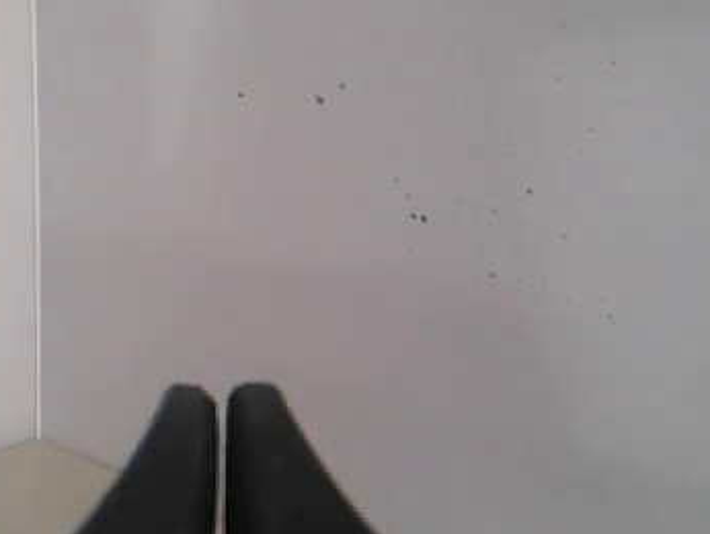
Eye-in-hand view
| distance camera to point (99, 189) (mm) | 1079 |
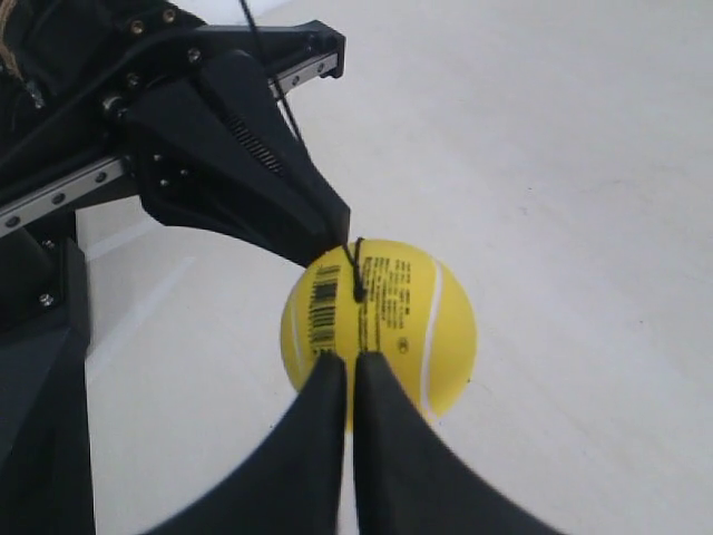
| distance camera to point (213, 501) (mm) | 65 |
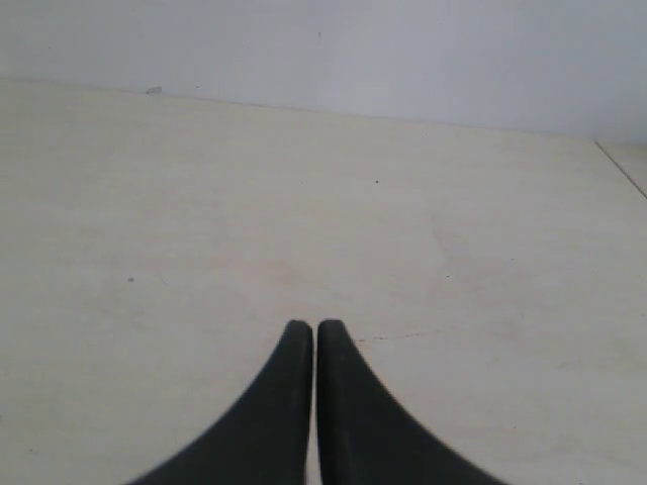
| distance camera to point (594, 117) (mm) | 661 |
